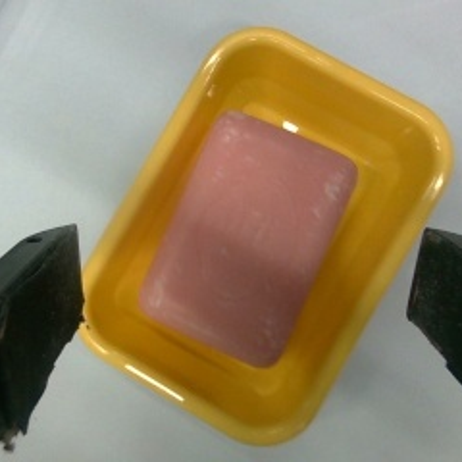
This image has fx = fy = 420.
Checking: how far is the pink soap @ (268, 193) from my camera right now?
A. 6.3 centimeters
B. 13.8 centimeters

B.

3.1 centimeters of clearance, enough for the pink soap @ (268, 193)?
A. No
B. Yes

A.

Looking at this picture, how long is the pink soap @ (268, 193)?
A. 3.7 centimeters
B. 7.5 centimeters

B.

